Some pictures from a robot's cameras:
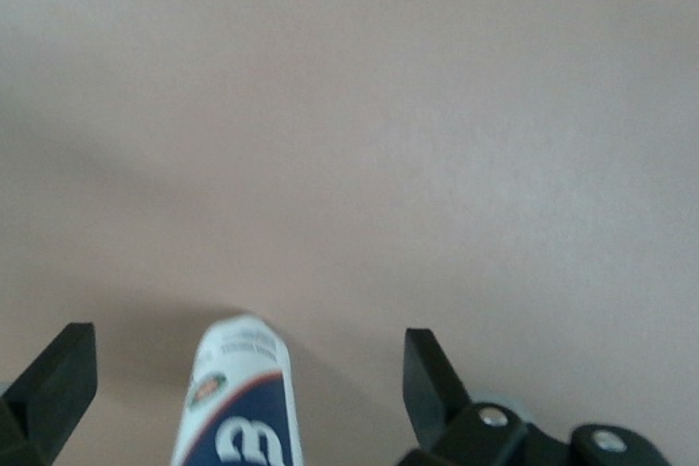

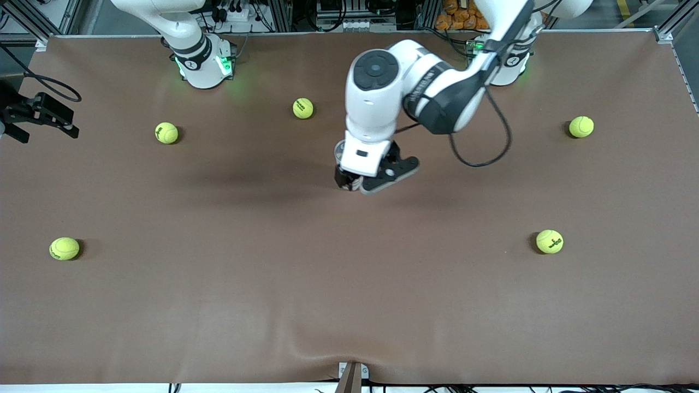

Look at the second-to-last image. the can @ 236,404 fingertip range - 15.2 cm
